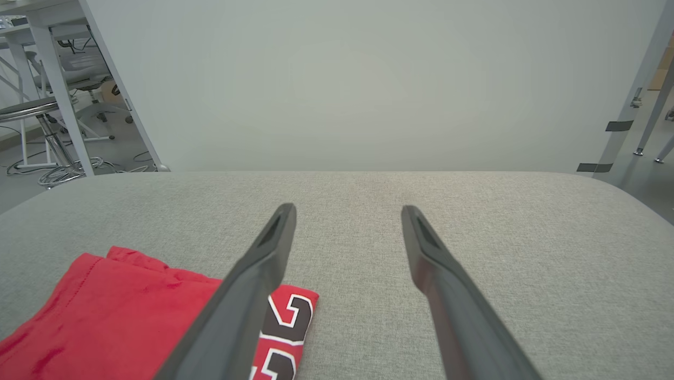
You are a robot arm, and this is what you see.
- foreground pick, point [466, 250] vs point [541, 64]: Point [466, 250].
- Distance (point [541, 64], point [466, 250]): 16.8 in.
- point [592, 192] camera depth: 14.2 in.
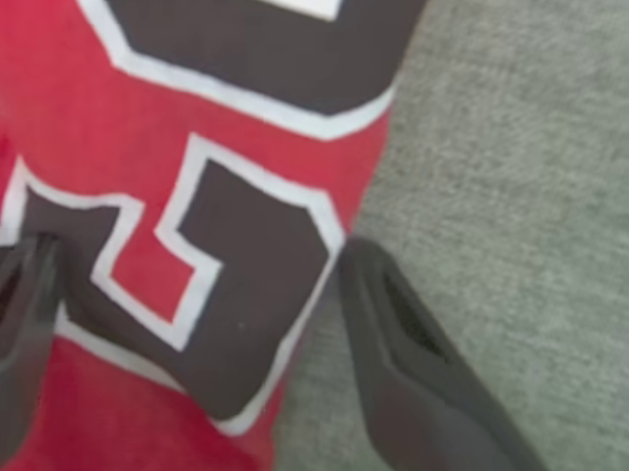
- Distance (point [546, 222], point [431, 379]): 1.1 in.
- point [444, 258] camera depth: 3.9 in.
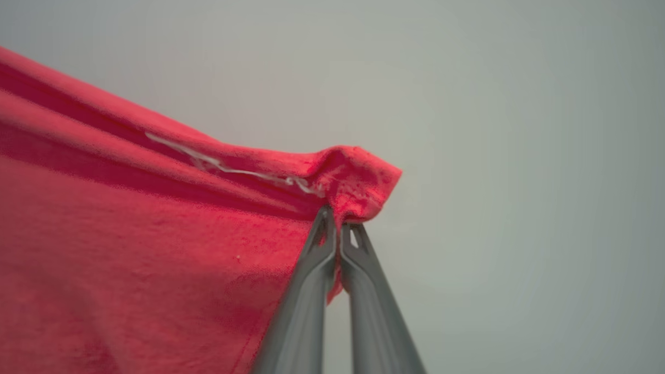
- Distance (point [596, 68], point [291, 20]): 10.3 in.
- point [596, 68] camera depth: 8.5 in.
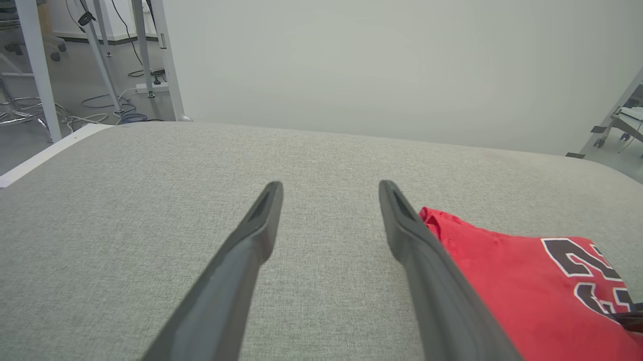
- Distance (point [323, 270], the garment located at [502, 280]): 6.2 in.
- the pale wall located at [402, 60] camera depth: 23.0 in.
